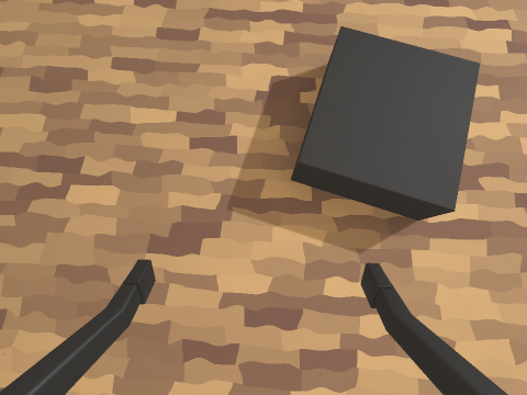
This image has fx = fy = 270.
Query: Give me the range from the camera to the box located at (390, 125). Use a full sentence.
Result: Relative to the camera, the box located at (390, 125) sits at a depth of 278 mm.
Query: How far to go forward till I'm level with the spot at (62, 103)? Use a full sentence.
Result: The remaining forward travel before the fingers are even with the spot at (62, 103) is 268 mm.
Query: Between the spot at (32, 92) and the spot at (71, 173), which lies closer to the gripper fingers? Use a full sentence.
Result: Of the spot at (32, 92) and the spot at (71, 173), the one closer to the gripper's fingertips is the spot at (71, 173).
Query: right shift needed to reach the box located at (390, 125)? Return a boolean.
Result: True
